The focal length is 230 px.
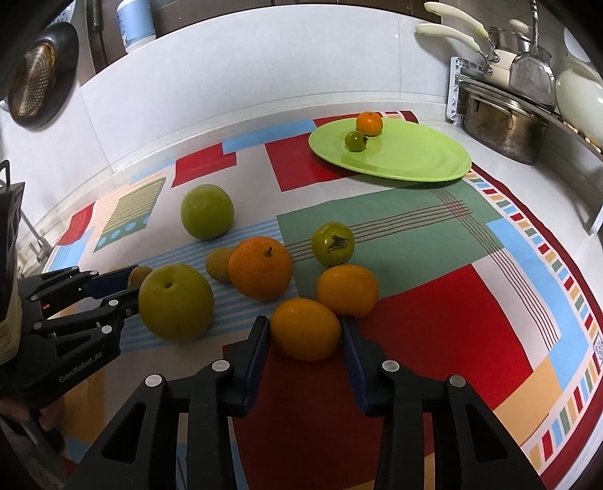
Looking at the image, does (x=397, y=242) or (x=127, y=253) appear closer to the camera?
(x=397, y=242)

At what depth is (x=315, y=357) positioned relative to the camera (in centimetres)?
10.8

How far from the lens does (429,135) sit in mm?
285

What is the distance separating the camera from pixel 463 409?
0.047 metres

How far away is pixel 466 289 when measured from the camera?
0.443 ft

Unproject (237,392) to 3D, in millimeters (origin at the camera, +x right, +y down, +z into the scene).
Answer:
(-23, 44, 66)

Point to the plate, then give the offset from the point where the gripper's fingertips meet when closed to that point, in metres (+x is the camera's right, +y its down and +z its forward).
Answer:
(415, 166), offset (0.131, -0.147, 0.111)

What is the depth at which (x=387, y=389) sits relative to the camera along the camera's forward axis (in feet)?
0.216

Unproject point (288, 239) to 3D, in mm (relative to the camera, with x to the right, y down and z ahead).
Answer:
(-13, -15, 186)

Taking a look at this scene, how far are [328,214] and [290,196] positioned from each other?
0.162ft

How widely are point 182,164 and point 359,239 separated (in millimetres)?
314

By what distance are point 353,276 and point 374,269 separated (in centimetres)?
4.1

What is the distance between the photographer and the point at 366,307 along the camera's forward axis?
0.396ft

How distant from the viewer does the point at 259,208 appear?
21.9cm

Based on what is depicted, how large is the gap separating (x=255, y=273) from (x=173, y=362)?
0.085m

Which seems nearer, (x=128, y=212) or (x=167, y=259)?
(x=167, y=259)

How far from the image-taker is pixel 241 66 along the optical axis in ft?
0.870

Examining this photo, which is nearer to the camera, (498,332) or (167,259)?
(498,332)
